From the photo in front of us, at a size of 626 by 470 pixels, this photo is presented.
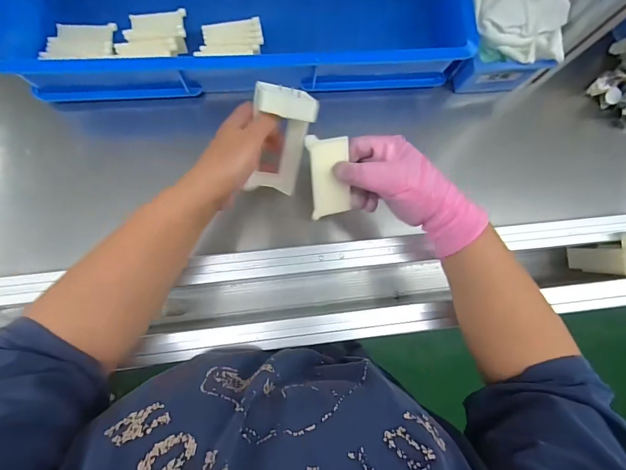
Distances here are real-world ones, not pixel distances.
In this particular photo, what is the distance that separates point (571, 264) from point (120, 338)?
554 mm

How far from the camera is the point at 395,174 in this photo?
1.032ft

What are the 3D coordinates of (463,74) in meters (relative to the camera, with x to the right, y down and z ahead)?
(0.225, -0.239, 0.550)

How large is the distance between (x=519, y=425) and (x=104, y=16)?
2.291 feet

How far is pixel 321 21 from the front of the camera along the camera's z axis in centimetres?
58.7

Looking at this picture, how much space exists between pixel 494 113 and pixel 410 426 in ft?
2.026

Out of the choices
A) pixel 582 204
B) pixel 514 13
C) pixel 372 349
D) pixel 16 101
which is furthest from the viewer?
pixel 372 349

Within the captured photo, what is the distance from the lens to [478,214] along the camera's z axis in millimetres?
322

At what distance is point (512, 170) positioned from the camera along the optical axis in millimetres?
752

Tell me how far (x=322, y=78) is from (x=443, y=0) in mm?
208

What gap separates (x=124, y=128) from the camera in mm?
584

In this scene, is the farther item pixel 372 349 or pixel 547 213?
pixel 372 349

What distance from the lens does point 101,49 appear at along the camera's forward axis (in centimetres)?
48.9

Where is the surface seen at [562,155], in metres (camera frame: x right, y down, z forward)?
(0.463, -0.147, 0.684)

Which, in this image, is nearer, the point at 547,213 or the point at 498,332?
the point at 498,332

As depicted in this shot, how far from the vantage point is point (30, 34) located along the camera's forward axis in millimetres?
481

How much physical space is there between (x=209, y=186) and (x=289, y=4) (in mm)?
431

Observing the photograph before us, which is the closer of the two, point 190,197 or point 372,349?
point 190,197

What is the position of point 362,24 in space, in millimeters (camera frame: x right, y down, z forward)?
(78, -333, 583)

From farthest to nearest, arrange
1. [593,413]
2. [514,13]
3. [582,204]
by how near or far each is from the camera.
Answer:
[582,204] > [514,13] > [593,413]

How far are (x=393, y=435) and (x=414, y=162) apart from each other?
0.211m

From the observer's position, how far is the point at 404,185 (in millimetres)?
312

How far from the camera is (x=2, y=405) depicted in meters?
0.216
